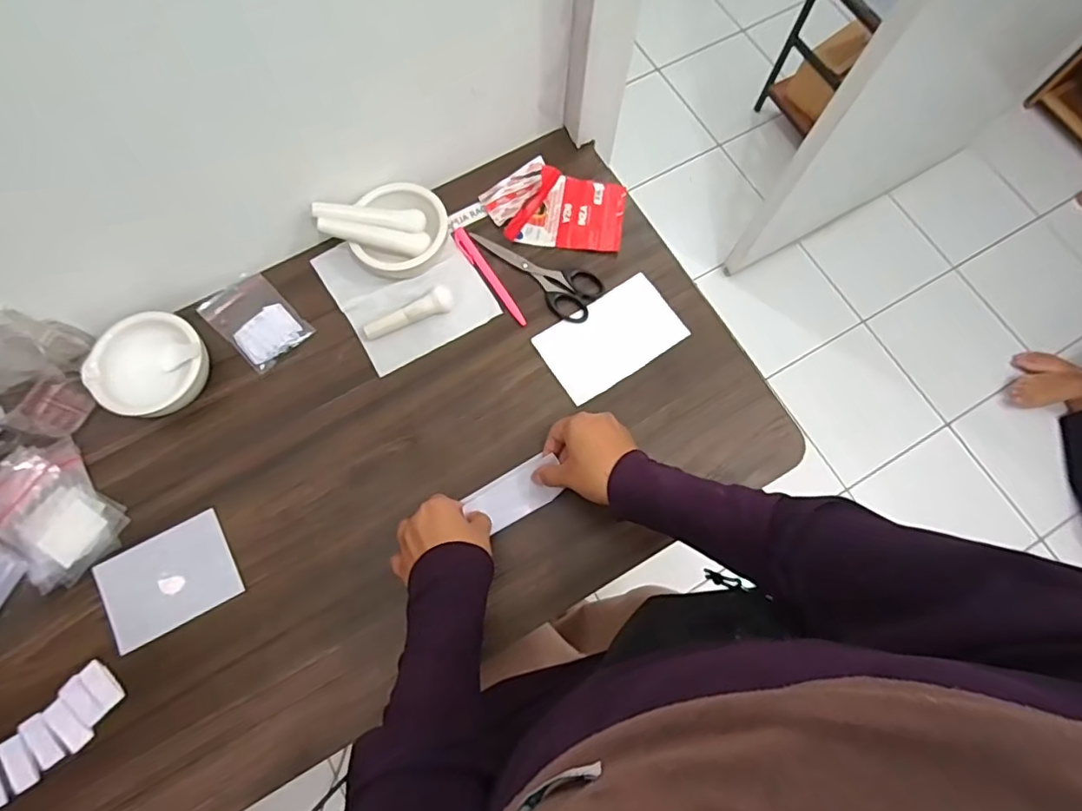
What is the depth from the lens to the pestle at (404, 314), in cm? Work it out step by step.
Edges: (366, 338), (452, 292)
Actual size parallel to the image plane: about 9.7 cm
Size in pixels = sqrt((452 - 366)^2 + (338 - 292)^2) = 98 px
Focal length: about 570 px
Distance from the camera = focal length * actual size / size in pixels = 570 * 9.7 / 98 = 56.4 cm
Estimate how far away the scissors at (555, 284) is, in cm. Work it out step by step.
Edges: (472, 239), (603, 283)
Actual size parallel to the image plane: about 14.4 cm
Size in pixels = sqrt((603 - 472)^2 + (283 - 239)^2) = 138 px
Distance from the camera = focal length * actual size / size in pixels = 570 * 14.4 / 138 = 59.5 cm
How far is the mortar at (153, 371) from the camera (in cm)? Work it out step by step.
Edges: (81, 367), (210, 367)
Actual size parallel to the image plane: about 12.3 cm
Size in pixels = 210 - 81 = 129 px
Distance from the camera = focal length * actual size / size in pixels = 570 * 12.3 / 129 = 54.3 cm
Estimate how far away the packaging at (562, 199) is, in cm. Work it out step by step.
Edges: (479, 197), (624, 215)
Actual size parallel to the image plane: about 15.5 cm
Size in pixels = sqrt((624 - 479)^2 + (215 - 197)^2) = 146 px
Distance from the camera = focal length * actual size / size in pixels = 570 * 15.5 / 146 = 60.5 cm
